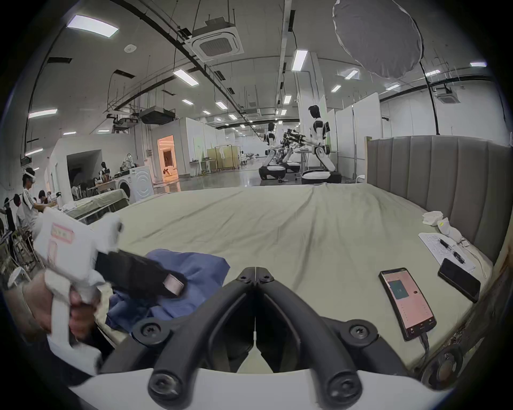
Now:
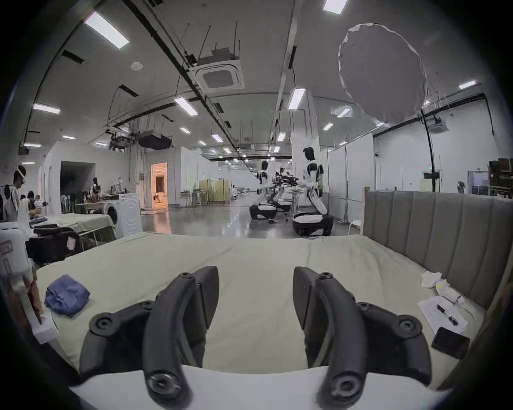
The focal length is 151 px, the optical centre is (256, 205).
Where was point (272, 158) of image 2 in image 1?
[280, 121]
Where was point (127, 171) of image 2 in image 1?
[134, 150]
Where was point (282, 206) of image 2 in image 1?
[291, 167]
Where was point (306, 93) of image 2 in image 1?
[310, 54]
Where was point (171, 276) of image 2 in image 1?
[182, 215]
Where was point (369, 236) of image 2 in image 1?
[373, 183]
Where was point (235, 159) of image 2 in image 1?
[241, 125]
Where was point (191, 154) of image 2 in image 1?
[197, 124]
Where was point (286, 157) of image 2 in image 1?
[294, 120]
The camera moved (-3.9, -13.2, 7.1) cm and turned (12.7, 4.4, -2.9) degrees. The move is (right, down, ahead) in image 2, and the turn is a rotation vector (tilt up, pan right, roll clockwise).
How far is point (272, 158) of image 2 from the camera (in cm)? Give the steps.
Match in image 1: (280, 121)
Lens distortion: too large to triangulate
Estimated depth ≈ 807.3 cm
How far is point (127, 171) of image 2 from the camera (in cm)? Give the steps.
Match in image 1: (134, 150)
Lens distortion: too large to triangulate
Estimated depth ≈ 575.5 cm
